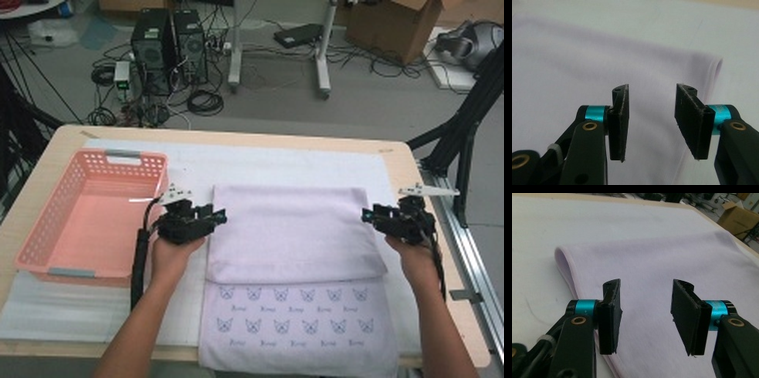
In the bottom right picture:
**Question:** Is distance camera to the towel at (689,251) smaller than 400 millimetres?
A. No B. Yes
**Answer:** B

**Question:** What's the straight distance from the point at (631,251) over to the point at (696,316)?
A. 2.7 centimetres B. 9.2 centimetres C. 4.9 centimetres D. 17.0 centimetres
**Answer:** D

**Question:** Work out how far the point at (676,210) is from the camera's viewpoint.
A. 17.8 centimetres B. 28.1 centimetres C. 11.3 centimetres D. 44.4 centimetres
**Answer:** D

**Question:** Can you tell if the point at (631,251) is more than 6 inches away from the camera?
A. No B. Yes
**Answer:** B

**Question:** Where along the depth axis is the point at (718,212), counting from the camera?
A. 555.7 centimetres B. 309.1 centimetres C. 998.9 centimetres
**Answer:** B

